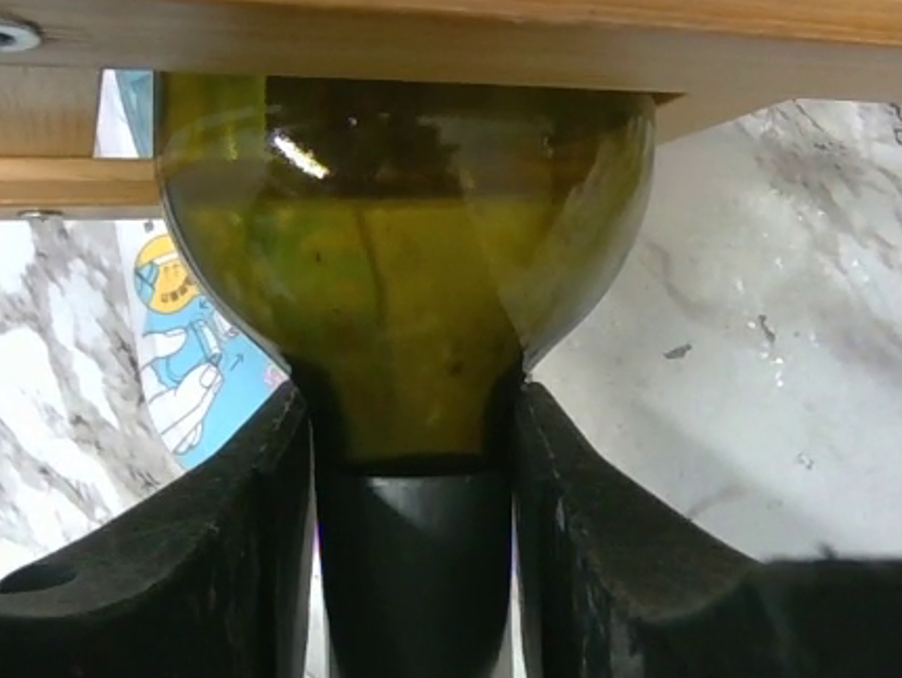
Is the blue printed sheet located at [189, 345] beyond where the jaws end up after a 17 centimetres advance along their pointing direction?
No.
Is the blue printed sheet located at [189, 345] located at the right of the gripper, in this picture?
No.
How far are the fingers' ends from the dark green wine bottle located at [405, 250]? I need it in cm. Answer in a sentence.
From the end effector fingertips to the dark green wine bottle located at [405, 250] it is 4 centimetres.
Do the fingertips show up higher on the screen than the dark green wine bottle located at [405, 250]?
No.
